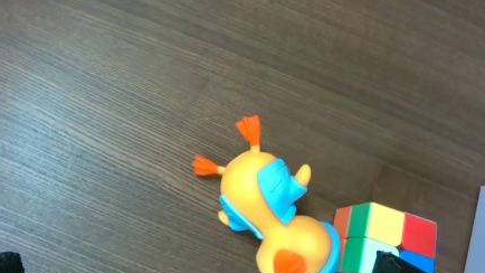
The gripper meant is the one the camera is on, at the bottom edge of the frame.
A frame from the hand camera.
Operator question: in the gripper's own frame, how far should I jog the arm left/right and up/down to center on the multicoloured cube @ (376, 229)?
Move 4.6 in to the right and 3.3 in down.
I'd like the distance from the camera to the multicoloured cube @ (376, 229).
It's 9.4 in away.
